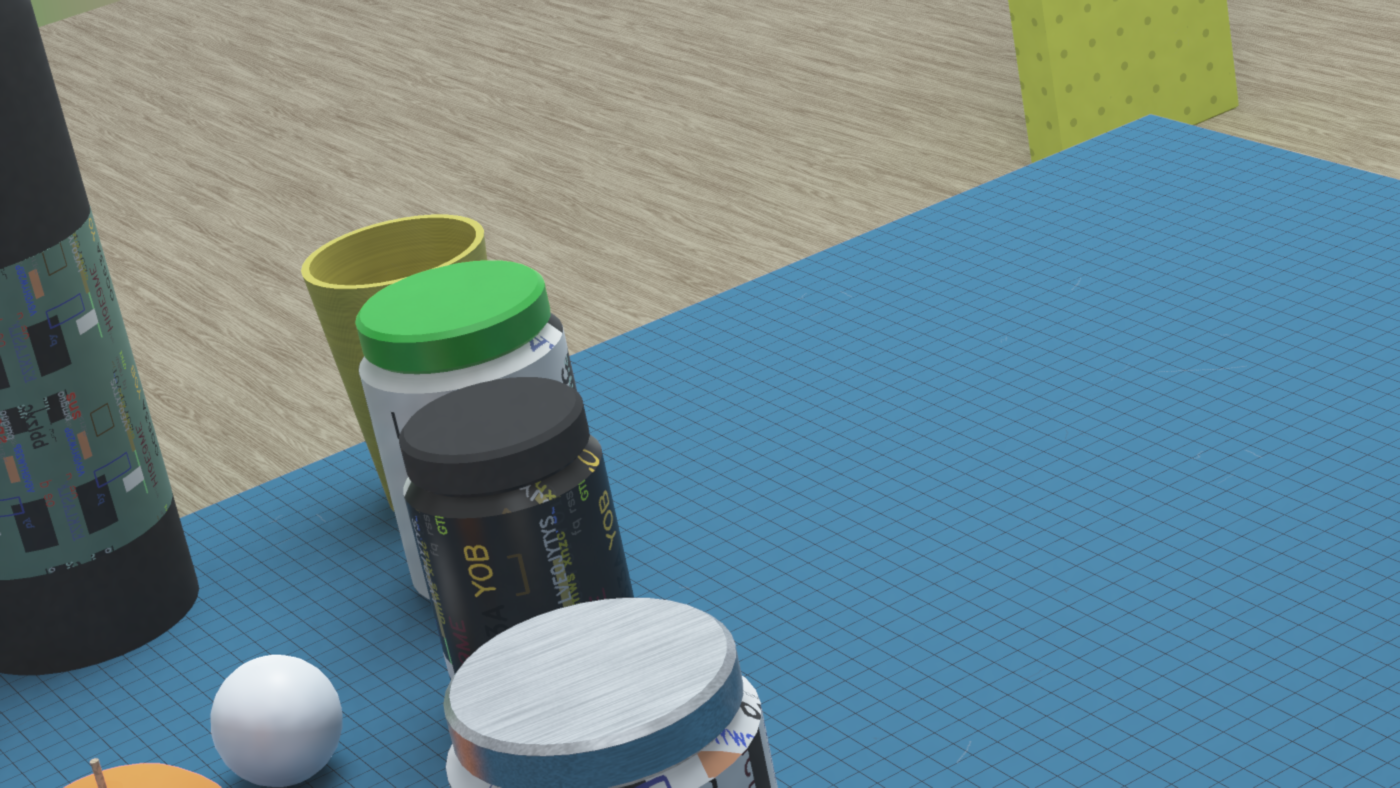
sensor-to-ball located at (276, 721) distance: 91.7 cm.
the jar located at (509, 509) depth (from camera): 89.7 cm.
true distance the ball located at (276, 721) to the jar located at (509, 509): 10.4 cm.
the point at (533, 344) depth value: 99.9 cm.
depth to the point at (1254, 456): 102.9 cm.
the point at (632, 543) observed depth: 105.7 cm.
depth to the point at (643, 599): 75.8 cm.
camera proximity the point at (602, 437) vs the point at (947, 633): The point at (947, 633).
